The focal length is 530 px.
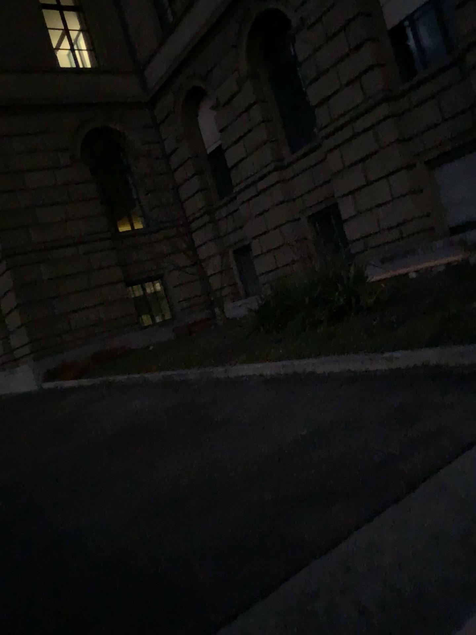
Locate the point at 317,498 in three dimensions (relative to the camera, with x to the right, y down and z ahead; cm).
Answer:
(34, 79, 222)

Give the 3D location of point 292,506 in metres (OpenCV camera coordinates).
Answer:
(0.24, 0.83, 2.22)

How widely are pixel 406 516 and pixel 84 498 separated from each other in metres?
2.07

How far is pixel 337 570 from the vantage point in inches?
65.1

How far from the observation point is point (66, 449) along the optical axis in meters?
4.79

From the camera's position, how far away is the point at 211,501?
2.56m

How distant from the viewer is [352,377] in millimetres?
4430

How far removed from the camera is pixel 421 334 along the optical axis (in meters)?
4.41

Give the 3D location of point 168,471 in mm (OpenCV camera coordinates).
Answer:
(-423, 997, 3260)

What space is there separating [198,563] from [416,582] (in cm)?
82

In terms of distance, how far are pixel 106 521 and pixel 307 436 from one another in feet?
4.01

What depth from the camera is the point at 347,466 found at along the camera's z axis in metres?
2.49

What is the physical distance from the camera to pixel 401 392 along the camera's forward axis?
3508 mm

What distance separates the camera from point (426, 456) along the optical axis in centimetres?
231

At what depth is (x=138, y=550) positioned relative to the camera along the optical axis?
7.31 ft
